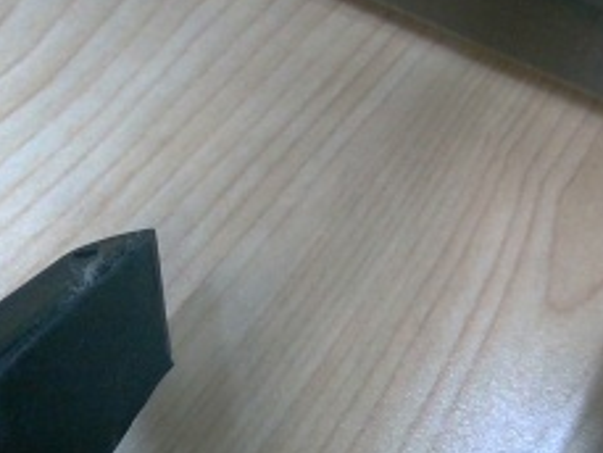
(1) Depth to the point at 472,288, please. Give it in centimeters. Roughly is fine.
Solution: Close to 10 centimeters.
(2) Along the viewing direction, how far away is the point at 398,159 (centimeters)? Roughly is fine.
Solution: Approximately 11 centimeters.
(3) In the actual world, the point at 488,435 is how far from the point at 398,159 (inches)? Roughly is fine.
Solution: My estimate is 2 inches.
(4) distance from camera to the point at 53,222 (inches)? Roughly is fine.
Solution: About 4 inches from the camera.
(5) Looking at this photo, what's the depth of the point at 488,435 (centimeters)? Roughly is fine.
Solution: Estimated at 9 centimeters.
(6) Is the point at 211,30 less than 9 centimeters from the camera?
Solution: Nope.
